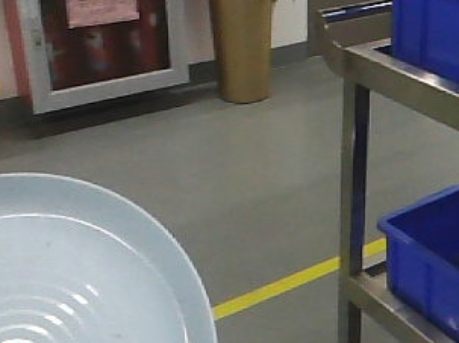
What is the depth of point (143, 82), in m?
3.28
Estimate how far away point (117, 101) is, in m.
3.28
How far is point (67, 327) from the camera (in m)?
0.35
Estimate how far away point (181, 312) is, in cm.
35.9
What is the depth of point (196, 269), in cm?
35.0
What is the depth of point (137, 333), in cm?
35.3
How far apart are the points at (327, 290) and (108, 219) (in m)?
1.86
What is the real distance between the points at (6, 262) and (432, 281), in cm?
119.0
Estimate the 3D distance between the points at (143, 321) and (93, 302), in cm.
2.5
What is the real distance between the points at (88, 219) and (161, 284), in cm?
4.9
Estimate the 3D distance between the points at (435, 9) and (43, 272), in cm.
106.0
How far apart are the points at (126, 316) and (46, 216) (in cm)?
6.5
